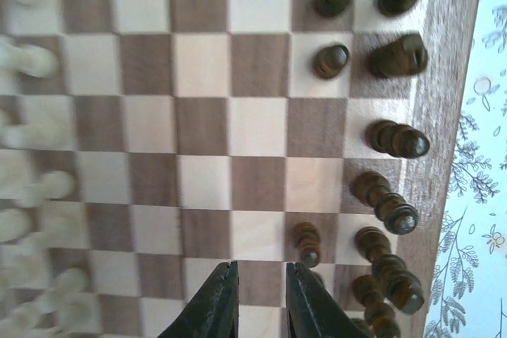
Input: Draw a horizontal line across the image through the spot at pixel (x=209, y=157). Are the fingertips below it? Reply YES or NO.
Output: YES
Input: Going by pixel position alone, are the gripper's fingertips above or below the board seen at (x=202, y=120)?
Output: below
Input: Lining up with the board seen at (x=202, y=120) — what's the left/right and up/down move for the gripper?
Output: 0.03m left / 0.03m up
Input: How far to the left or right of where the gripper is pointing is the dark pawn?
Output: 0.02m right
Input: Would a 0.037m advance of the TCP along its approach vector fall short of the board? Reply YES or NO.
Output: YES
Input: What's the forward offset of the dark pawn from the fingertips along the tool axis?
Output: 0.05m
